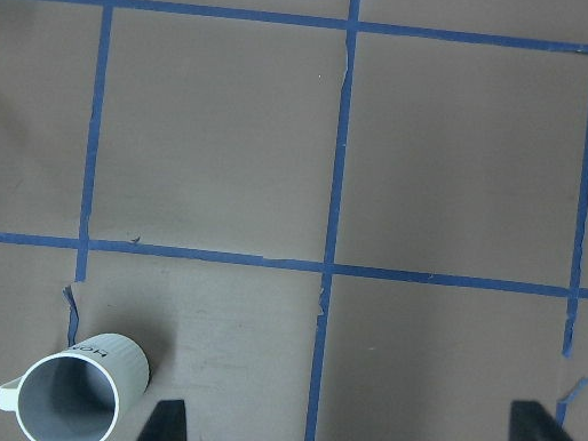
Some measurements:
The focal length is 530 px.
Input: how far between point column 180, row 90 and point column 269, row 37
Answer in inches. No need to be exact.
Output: 4 inches.
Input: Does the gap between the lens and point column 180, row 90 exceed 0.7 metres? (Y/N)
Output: N.
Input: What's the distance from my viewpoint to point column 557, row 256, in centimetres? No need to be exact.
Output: 51 centimetres.
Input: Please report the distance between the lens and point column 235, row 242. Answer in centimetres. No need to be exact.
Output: 52 centimetres.
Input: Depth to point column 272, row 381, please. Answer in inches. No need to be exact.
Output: 20 inches.
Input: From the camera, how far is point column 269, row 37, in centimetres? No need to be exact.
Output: 52 centimetres.
